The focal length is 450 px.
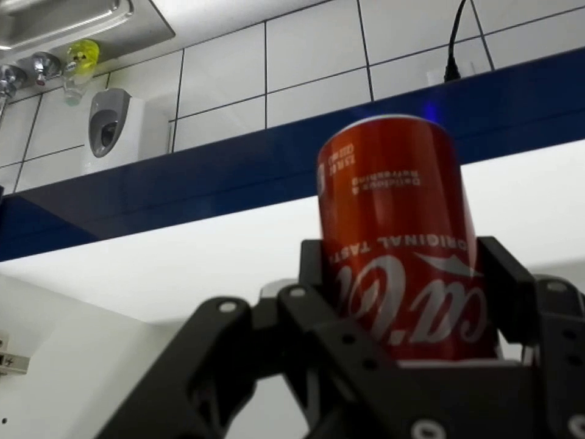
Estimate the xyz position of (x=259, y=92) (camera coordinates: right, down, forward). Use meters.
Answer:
(-0.063, -0.243, 0.859)

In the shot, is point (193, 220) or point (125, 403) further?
point (193, 220)

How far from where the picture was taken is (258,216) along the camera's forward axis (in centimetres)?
35.2

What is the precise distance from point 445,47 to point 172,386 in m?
0.78

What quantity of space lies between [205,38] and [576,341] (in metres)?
1.02

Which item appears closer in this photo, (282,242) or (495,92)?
(495,92)

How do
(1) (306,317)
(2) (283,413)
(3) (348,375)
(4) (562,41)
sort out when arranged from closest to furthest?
1. (3) (348,375)
2. (1) (306,317)
3. (2) (283,413)
4. (4) (562,41)

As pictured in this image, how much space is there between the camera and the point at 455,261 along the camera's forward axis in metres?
0.13

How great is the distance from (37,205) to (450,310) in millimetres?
407

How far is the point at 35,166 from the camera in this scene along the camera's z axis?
39.15 inches

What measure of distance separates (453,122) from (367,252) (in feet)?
0.70

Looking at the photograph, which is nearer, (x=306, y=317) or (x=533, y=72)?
(x=306, y=317)

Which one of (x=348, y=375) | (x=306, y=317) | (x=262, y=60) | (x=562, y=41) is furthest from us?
(x=262, y=60)

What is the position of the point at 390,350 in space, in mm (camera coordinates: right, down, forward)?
(27, 36, 122)

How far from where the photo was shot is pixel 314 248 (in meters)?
0.15

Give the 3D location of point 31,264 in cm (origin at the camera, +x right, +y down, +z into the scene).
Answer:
(-23.8, 4.1, 42.2)

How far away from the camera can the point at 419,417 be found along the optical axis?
0.07 metres

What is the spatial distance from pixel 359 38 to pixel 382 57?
0.08 m

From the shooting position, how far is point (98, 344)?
562mm

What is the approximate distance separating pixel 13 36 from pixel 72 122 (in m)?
0.21

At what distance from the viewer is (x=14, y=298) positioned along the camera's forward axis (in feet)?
1.48

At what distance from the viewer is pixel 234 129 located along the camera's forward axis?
0.84m

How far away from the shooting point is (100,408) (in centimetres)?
54.6
